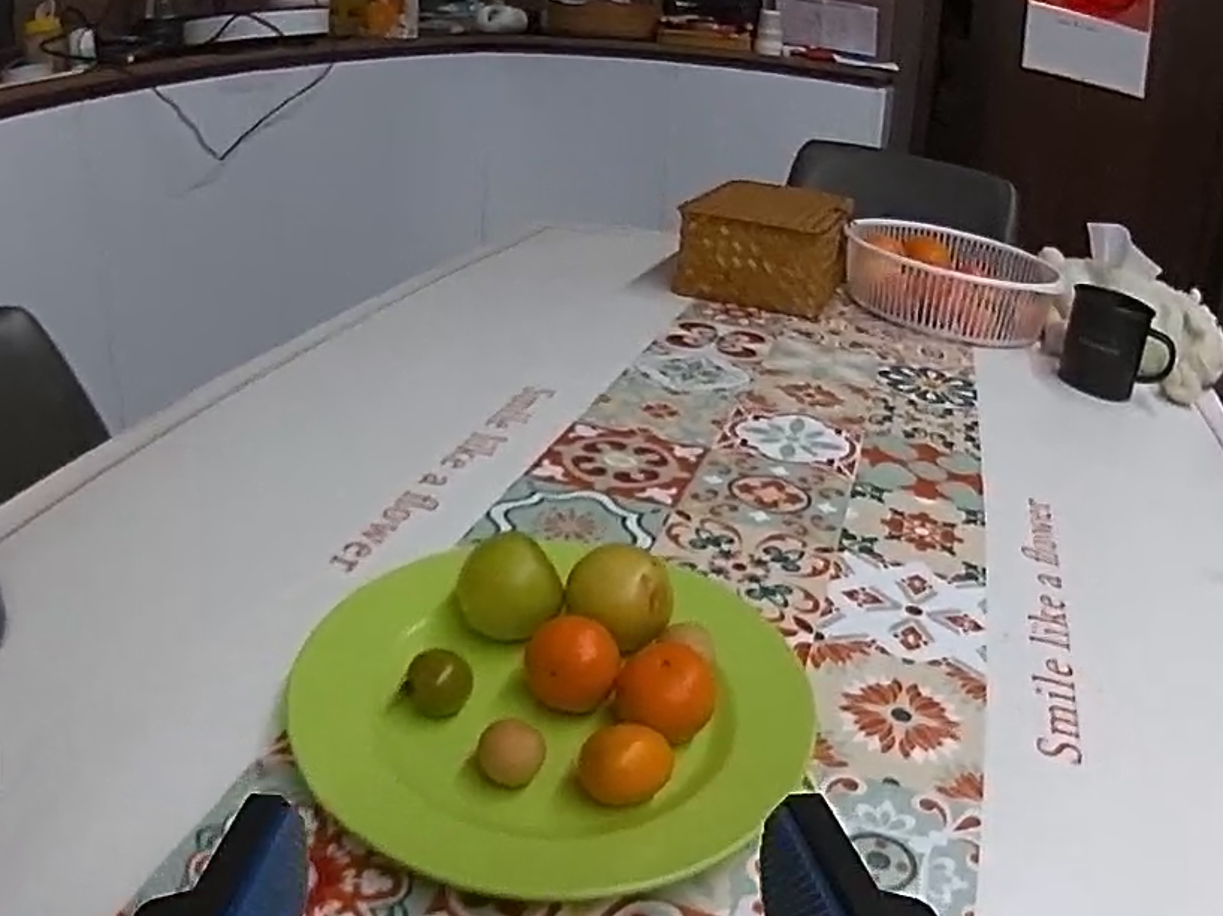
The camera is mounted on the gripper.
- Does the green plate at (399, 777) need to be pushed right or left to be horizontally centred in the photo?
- right
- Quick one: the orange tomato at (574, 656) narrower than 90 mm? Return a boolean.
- true
